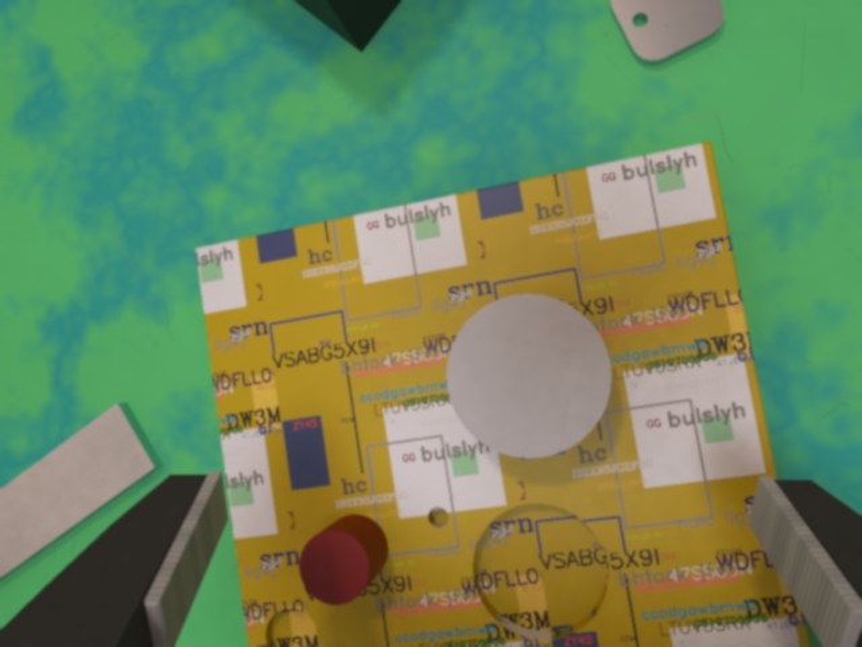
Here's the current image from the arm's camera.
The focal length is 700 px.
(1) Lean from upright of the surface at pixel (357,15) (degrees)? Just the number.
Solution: 0
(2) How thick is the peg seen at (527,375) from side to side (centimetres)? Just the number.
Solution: 3.9
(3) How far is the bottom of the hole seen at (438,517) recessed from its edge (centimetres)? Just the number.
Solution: 0.6
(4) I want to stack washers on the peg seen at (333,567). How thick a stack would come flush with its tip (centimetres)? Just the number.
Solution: 1.9
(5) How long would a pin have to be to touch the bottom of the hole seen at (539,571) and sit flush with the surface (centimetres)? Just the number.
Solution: 0.6
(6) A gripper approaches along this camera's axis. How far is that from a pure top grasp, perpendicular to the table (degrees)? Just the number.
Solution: 11
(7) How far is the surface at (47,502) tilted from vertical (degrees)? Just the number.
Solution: 90
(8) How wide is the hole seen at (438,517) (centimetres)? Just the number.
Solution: 0.6
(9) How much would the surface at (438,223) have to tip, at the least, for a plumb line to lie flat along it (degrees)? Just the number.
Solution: 90
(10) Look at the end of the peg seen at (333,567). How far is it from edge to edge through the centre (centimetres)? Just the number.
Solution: 1.8
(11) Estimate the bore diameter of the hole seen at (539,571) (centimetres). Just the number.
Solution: 3.5
